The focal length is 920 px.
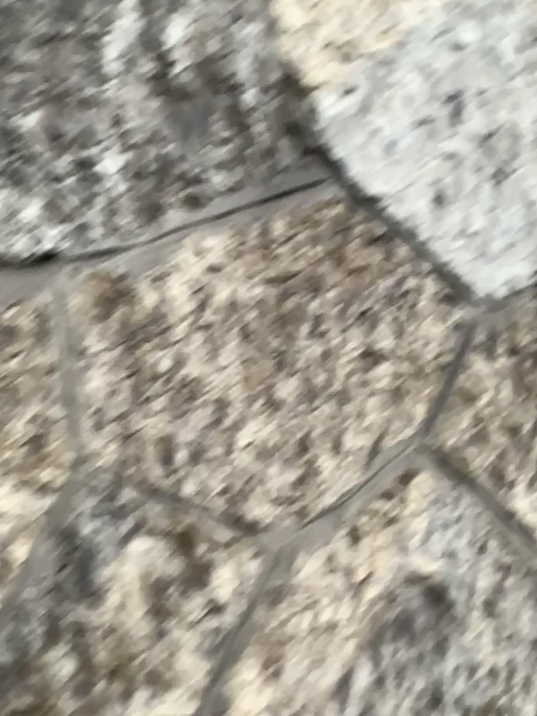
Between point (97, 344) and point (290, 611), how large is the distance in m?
0.38

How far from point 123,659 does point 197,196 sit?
509 mm

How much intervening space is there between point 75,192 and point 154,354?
190 millimetres

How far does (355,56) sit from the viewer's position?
1.00m

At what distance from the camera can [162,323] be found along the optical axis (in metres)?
0.98

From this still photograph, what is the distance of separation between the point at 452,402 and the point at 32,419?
481mm

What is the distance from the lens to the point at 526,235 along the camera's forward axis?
43.1 inches

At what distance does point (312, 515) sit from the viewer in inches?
41.8

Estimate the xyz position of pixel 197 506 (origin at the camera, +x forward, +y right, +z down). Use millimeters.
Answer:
(1018, -77, 162)

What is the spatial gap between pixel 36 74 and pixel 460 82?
48 cm

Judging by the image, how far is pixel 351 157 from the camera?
1017mm

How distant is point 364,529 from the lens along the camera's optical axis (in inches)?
42.7

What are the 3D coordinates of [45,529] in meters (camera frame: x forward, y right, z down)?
(0.98, -0.23, 0.18)

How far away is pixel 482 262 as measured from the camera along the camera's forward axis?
3.55 feet

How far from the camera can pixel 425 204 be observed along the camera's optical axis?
1.05 meters

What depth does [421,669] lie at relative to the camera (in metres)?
1.15

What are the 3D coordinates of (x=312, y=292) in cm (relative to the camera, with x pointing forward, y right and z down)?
(103, 5, -7)

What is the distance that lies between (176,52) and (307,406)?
41cm
